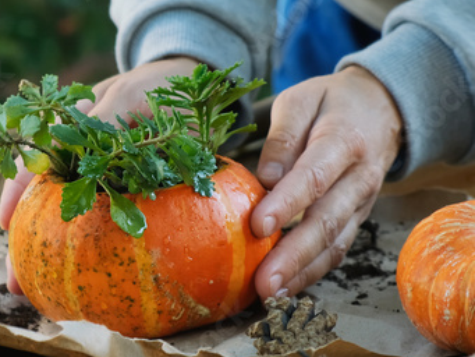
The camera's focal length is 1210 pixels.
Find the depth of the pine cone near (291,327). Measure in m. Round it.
0.71
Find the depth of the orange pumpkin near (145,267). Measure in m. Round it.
0.73
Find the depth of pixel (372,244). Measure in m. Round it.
0.90
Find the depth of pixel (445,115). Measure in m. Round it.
0.94
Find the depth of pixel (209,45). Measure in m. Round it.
0.96
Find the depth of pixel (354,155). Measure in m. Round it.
0.85
